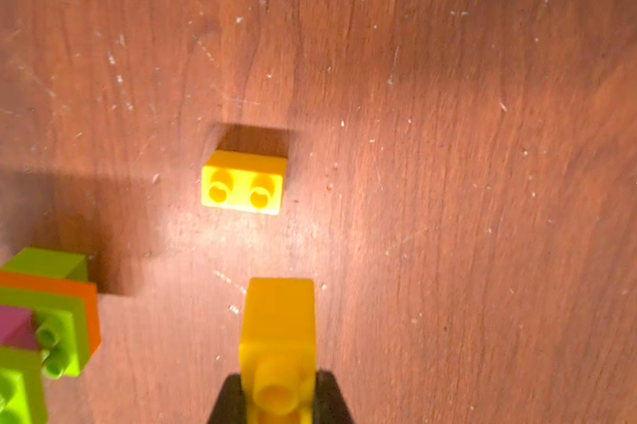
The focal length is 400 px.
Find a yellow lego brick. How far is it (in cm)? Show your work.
Location: (241, 182)
Endpoints: (202, 176), (283, 186)
Span in the image = √((283 − 202)² + (186 − 176)²) = 82 px
Physical span ≈ 3.1 cm
Distance = focal length × physical span ÷ span in the image = 400 × 3.1 ÷ 82 = 15.1 cm
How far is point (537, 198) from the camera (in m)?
0.164
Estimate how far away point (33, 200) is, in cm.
18.8
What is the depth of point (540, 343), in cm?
18.7
